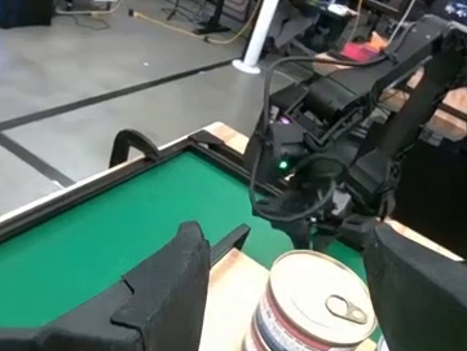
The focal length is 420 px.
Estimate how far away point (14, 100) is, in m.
2.454
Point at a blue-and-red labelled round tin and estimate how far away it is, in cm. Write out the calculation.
Location: (313, 314)
Endpoints: (270, 274), (353, 348)
Span in pixels = sqrt((353 - 270)**2 + (348 - 274)**2) = 111 px
Physical span ~ 7.7 cm
Distance from the camera = focal length * physical span / span in pixels = 420 * 7.7 / 111 = 29.1 cm
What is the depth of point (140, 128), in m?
2.633
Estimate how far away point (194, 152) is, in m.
0.898
